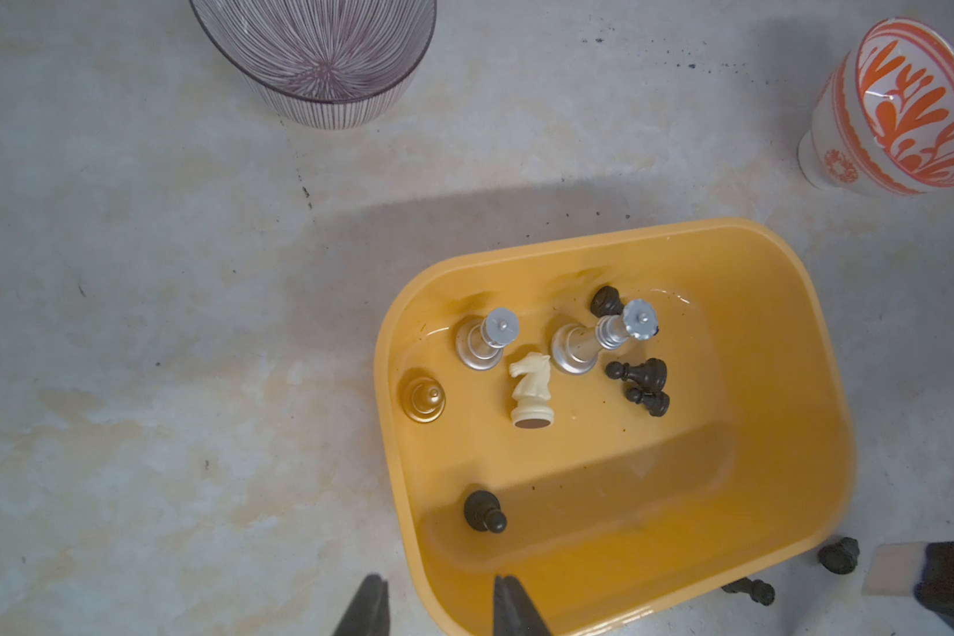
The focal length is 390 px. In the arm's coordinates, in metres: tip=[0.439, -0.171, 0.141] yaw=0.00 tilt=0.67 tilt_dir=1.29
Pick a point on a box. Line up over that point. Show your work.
Box: pixel (733, 372)
Spot straight below the gripper: (395, 527)
Error right in the picture: about 0.227 m
Error up in the picture: about 0.070 m
Picture right, in the arm's axes = (cos(yaw), sin(yaw)) = (cos(0.00), sin(0.00)) = (1.000, 0.000)
Picture up, in the arm's axes = (-sin(yaw), cos(yaw)) = (0.000, 1.000)
Move = error right * picture right + error up * picture up = 0.227 * (1.000, 0.000) + 0.070 * (0.000, 1.000) = (0.227, 0.070) m
New position = tip + move = (0.439, -0.171) + (0.227, 0.070) = (0.666, -0.101) m
Distance to move = sqrt(0.227^2 + 0.070^2) = 0.238 m
Lined up to begin with (within 0.02 m)? 0.238 >= 0.02, so no
